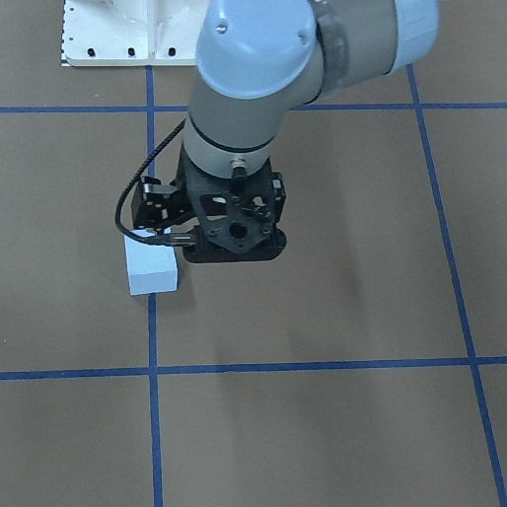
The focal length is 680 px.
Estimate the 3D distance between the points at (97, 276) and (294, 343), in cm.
26.7
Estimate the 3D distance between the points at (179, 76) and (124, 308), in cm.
38.3
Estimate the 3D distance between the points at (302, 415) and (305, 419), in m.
0.006
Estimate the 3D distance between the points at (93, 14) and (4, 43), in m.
0.143
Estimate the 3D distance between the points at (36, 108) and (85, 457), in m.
0.513
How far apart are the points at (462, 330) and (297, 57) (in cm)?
55.0
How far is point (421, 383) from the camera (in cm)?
84.6
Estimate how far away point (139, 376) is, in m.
0.831
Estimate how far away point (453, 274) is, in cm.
91.1
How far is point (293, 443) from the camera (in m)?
0.807
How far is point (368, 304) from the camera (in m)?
0.887
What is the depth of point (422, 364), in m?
0.852
